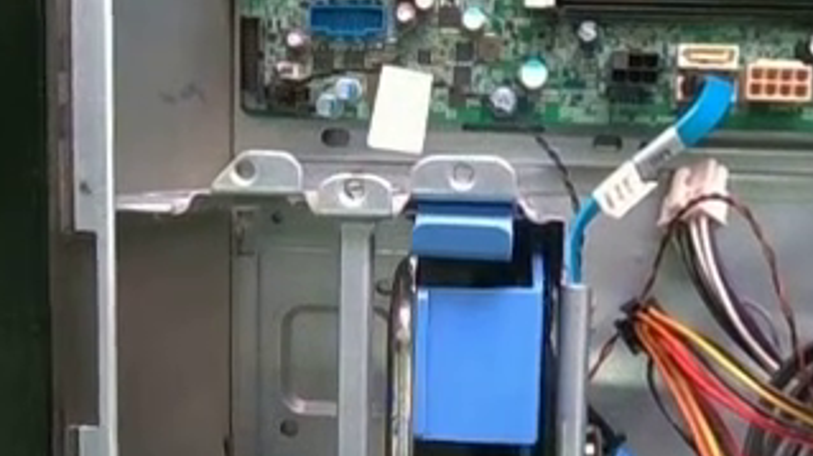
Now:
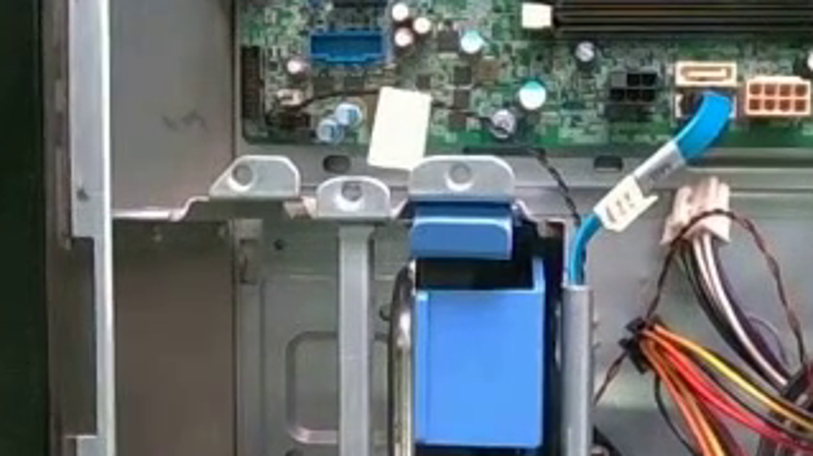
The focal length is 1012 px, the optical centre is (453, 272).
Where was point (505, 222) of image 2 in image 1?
[507, 223]
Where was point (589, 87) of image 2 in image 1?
[591, 67]
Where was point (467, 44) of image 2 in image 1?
[469, 20]
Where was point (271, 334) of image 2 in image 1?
[267, 305]
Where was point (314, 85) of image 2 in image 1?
[314, 58]
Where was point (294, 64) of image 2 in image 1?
[294, 37]
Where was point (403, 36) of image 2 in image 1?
[405, 11]
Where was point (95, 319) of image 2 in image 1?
[97, 311]
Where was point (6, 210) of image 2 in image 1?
[9, 203]
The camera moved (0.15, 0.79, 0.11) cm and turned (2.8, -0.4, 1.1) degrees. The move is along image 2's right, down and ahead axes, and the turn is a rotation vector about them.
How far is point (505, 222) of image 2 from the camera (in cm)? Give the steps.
In image 1: (507, 223)
Lens distortion: small
With the camera's turn undone = (507, 223) rotated by (-2.8, 0.4, -1.1) degrees = (514, 271)
Disparity in y = 271 - 222 = 49 px
Pixels from centre = 271 - 272 = -1 px
Depth = (focal length * move down - pixels from centre * move ahead) / disparity = (1012 * 0.79 - (-1) * 0.11) / 49 = (799.48 - (-0.11)) / 49 = 799.59 / 49 = 16.3 cm
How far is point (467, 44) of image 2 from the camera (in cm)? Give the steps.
In image 1: (469, 20)
Lens distortion: small
With the camera's turn undone = (469, 20) rotated by (-2.8, 0.4, -1.1) degrees = (472, 72)
Disparity in y = 72 - 44 = 28 px
Pixels from centre = 72 - 272 = -200 px
Depth = (focal length * move down - pixels from centre * move ahead) / disparity = (1012 * 0.79 - (-200) * 0.11) / 28 = (799.48 - (-22)) / 28 = 821.48 / 28 = 29.3 cm
